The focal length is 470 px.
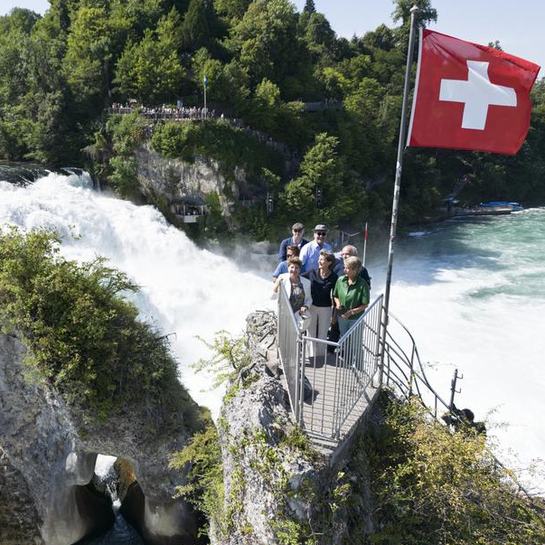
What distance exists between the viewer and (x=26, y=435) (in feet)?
34.0

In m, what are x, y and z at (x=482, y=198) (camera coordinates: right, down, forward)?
(25.00, -8.84, 55.87)

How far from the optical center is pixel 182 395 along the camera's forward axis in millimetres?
10534

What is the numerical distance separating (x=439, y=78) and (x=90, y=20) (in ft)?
132

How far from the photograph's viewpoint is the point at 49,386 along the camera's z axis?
29.7 ft

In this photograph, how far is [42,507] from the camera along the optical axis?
35.2 feet

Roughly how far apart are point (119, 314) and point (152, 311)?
10489 millimetres

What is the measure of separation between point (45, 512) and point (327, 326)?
825 cm

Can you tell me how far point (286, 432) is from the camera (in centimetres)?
579

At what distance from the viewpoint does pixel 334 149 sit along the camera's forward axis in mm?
37680

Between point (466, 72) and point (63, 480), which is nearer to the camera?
point (466, 72)

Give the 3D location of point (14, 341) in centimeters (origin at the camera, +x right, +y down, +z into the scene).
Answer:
(-527, 140, 955)

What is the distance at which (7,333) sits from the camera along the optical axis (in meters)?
9.23

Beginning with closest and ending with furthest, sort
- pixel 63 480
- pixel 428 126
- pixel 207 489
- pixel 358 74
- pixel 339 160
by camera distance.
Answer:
pixel 428 126 → pixel 207 489 → pixel 63 480 → pixel 339 160 → pixel 358 74

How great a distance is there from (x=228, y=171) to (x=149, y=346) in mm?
22180

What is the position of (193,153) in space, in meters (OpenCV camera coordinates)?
(-5.08, -7.71, 30.18)

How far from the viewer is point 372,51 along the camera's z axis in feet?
218

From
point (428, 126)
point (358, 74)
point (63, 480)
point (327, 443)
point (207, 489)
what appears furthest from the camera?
point (358, 74)

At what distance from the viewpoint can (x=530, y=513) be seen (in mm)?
6567

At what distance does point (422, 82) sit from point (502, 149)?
1627 mm

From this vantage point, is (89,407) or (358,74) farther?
(358,74)

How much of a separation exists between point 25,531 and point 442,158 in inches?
2197

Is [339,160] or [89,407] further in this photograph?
[339,160]
